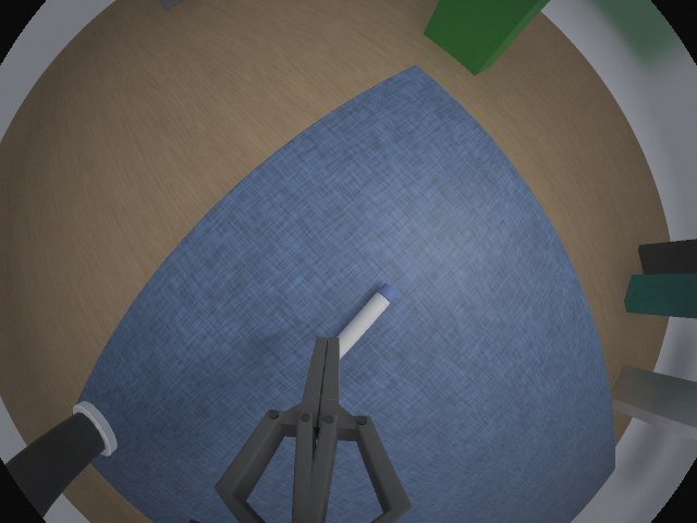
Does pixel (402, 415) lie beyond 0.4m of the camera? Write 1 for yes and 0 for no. 0
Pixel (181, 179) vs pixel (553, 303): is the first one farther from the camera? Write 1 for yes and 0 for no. 1
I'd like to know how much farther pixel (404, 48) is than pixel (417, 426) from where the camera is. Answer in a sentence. The front-to-back separation from pixel (417, 426) back to pixel (404, 48) is 0.79m.
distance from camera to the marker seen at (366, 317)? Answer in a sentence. The marker seen at (366, 317) sits 0.21m from the camera.
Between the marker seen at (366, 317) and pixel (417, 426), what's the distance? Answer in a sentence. The estimated distance from pixel (417, 426) to the marker seen at (366, 317) is 0.15m.
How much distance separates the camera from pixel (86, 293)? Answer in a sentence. Looking through the camera, pixel (86, 293) is about 0.77m away.
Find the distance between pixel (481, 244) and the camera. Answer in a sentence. Pixel (481, 244) has a depth from the camera of 0.24m.
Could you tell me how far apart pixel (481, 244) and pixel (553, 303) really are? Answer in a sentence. Measured in 3D, the distance from pixel (481, 244) to pixel (553, 303) is 0.16m.
